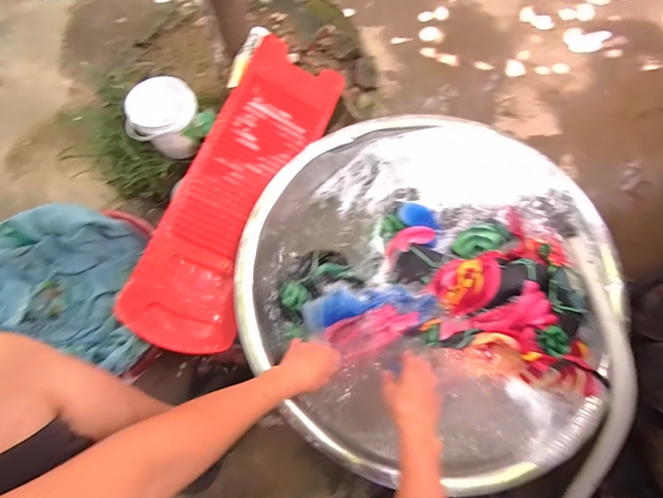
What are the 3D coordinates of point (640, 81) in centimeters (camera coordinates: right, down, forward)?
(82.7, -44.8, 92.3)

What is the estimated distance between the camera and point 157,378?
0.70 meters

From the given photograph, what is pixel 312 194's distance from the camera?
2.350ft

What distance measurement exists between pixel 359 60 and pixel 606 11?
71.3 cm

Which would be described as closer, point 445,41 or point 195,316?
point 195,316

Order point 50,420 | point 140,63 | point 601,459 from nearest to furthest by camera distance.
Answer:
1. point 50,420
2. point 601,459
3. point 140,63

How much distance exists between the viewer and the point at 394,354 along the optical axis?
1.916 feet

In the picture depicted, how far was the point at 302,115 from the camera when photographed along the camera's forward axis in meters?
0.74

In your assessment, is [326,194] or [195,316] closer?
[195,316]

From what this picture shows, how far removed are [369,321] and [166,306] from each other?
35.5 centimetres

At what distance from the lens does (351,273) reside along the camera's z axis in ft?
2.09

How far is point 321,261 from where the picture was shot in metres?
0.64

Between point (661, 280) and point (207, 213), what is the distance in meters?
0.89

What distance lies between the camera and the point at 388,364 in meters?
0.58

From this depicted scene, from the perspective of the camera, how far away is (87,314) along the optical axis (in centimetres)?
64.2

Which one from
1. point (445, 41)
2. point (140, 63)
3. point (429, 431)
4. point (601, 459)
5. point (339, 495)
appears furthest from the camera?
point (445, 41)

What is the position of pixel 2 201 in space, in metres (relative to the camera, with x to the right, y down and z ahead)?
(-0.779, -0.113, 0.817)

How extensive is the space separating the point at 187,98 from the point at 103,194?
32.6 cm

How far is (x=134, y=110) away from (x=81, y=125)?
0.25 m

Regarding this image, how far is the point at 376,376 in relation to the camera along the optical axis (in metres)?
0.58

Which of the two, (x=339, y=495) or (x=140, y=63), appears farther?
(x=140, y=63)

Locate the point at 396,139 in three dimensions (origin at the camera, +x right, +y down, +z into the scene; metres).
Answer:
(0.130, -0.220, 0.695)

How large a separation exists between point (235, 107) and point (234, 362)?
0.50 m
